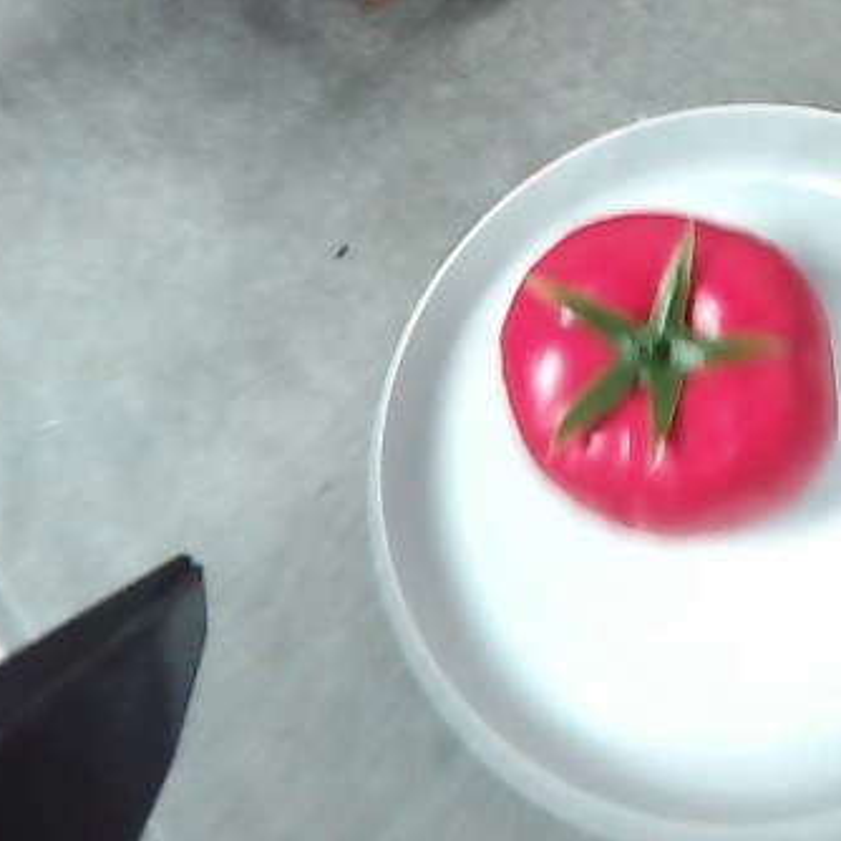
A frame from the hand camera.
(1) Need to align with the white plate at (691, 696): what's my horizontal and vertical correction?
Solution: right: 0.035 m, then down: 0.114 m
(2) How far should the hand move laterally to line up with the tomato?
Solution: right: 0.026 m
(3) Would the hand remain short of the white plate following a 0.3 m forward move along its axis? Yes or no?
Solution: no
